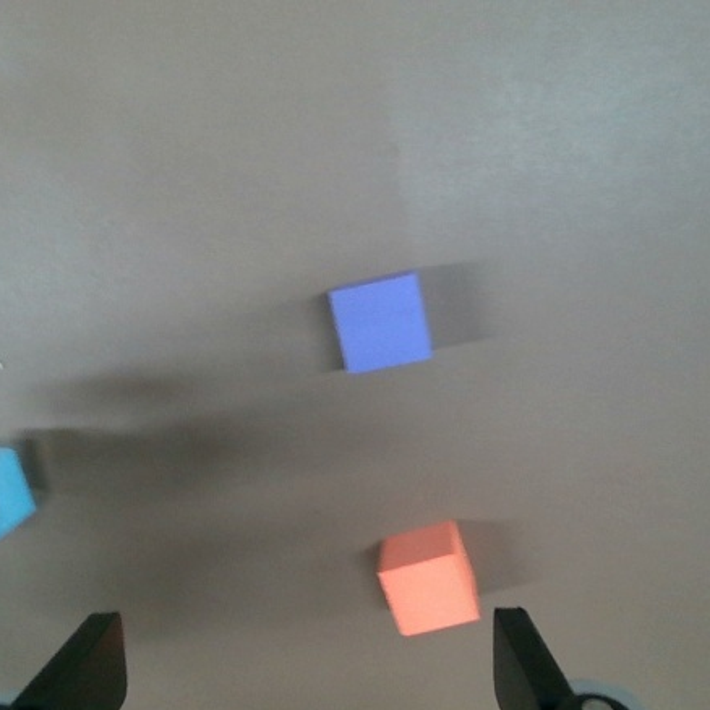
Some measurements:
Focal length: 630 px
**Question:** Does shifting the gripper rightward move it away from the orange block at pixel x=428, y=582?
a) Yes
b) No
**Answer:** b

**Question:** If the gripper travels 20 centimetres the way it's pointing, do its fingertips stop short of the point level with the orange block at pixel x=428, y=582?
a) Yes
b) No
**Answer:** a

